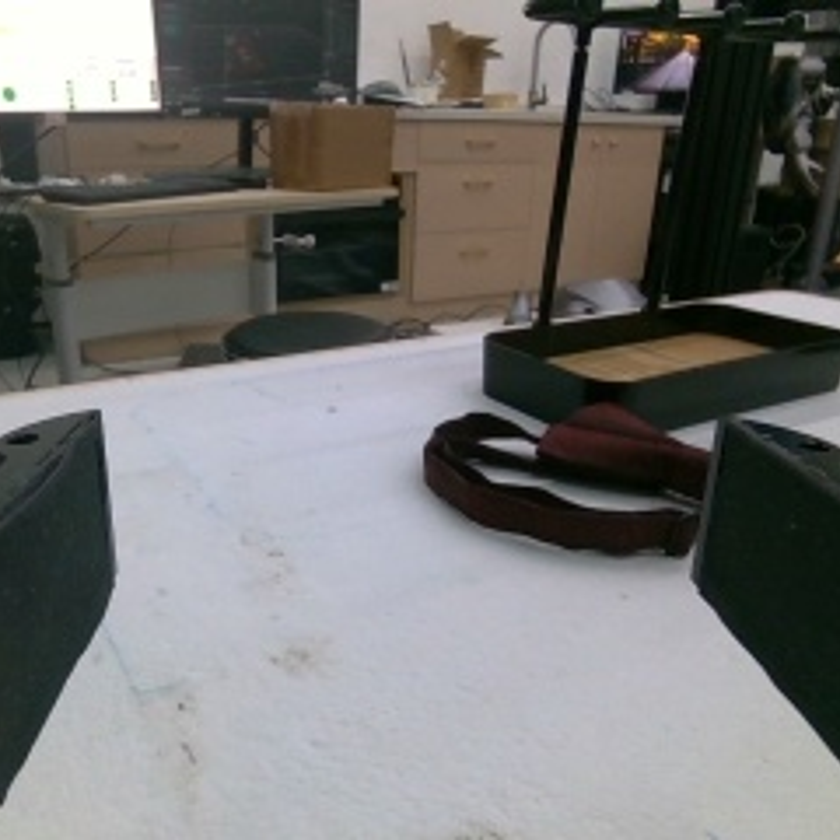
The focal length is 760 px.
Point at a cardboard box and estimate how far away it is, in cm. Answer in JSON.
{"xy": [330, 138], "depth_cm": 162.0}
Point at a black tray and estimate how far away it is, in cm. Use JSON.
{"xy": [680, 397], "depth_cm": 35.8}
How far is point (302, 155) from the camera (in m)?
1.655
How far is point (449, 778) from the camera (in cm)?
16.9
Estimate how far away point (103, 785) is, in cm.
16.7
